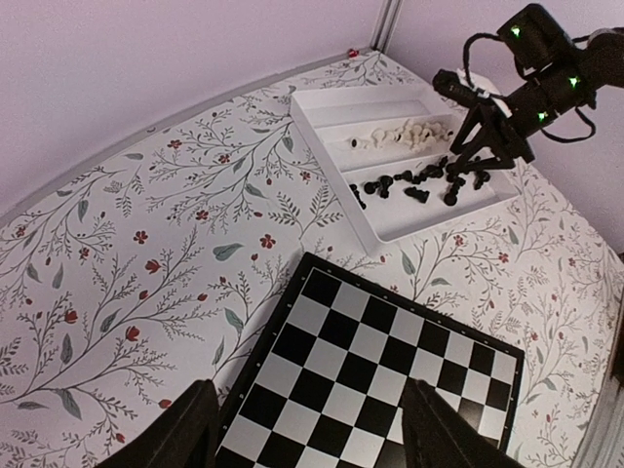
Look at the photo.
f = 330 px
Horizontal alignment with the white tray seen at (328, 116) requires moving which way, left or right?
Right!
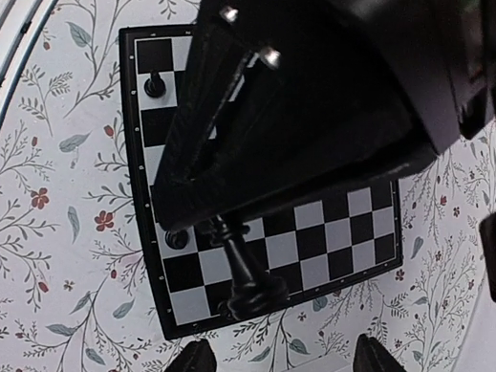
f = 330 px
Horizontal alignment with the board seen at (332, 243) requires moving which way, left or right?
Right!
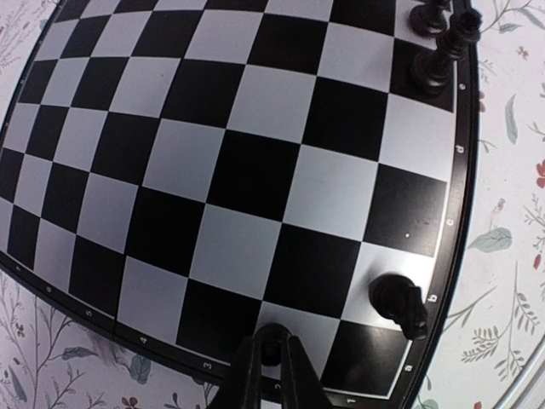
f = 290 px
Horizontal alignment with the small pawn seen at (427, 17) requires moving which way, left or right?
Right!
